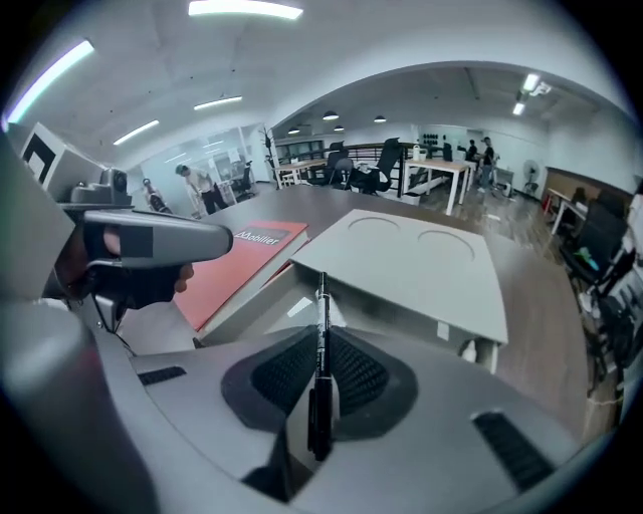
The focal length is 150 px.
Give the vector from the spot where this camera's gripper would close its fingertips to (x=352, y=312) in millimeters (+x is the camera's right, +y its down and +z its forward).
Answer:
(37, 12, 53)

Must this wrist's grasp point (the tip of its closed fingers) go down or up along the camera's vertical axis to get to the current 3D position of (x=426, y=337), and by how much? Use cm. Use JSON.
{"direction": "down", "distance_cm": 2.7}

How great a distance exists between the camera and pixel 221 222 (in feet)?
1.761

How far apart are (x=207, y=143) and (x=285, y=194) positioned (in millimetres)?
4953

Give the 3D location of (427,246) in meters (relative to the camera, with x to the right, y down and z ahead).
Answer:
(0.132, -0.010, 0.173)

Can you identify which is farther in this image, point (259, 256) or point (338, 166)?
point (338, 166)

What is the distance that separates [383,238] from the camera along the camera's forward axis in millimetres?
199

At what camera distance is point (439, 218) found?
0.330 metres

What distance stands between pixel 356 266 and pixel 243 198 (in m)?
5.247

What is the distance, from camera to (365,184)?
197.8 cm

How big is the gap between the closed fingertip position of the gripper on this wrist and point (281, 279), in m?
0.089

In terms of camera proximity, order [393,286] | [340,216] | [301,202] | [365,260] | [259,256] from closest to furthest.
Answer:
[393,286], [365,260], [259,256], [340,216], [301,202]

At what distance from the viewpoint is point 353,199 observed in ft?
1.661

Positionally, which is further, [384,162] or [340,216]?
[384,162]

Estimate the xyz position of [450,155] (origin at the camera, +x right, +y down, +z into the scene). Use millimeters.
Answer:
(2850, -2244, 2460)

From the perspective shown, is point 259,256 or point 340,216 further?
point 340,216

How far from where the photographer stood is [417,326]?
4.83 inches

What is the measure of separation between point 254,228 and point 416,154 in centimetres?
232.1

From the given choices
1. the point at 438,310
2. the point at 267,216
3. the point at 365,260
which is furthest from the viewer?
the point at 267,216

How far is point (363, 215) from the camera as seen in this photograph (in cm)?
26.5

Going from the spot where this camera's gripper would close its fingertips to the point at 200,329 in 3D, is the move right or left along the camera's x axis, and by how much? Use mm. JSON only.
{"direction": "left", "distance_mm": 131}

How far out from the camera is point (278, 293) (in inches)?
7.23

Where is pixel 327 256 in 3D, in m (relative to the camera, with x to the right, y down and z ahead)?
(0.003, 0.003, 0.180)

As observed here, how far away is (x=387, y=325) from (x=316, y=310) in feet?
0.256

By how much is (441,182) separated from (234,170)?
5997 mm

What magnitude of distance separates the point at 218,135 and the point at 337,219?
5466 mm

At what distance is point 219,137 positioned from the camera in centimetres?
327.2
